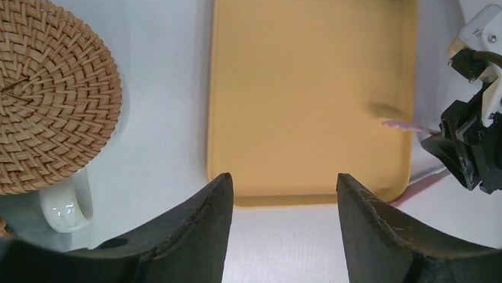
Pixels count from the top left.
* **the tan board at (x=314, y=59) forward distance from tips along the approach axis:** 18.6 centimetres
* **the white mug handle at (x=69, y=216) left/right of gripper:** left
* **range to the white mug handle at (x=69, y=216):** 18.2 centimetres
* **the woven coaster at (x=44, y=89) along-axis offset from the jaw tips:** 4.1 centimetres
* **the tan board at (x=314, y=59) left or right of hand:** right
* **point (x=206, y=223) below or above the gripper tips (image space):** below
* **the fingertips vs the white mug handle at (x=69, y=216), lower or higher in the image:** higher
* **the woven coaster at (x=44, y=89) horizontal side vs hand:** left
